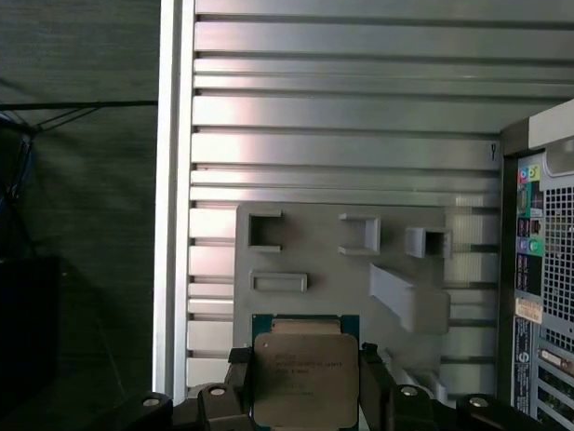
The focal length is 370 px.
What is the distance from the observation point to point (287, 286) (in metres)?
0.375

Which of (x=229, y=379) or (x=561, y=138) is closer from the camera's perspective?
(x=229, y=379)

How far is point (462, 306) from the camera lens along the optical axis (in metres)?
0.391

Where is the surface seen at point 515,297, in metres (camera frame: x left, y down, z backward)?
(-0.231, 0.083, -0.372)

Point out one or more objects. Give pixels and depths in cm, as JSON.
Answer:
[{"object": "clamped cpu", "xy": [304, 385], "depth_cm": 14.8}]

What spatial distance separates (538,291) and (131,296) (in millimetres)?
1186

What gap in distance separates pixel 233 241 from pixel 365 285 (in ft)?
0.475

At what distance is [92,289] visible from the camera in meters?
1.231

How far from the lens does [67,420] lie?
1227 millimetres

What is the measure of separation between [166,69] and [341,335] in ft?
1.147

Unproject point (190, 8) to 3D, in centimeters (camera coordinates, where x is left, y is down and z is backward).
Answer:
(10.4, -22.1, -39.2)

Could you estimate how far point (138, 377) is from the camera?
48.44 inches

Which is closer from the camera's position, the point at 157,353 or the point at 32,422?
the point at 157,353

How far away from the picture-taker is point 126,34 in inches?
49.80

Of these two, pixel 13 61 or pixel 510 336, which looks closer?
pixel 510 336

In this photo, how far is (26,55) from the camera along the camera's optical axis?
1.267 metres

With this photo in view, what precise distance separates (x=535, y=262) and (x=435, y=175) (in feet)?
0.408

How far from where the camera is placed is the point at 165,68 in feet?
1.284
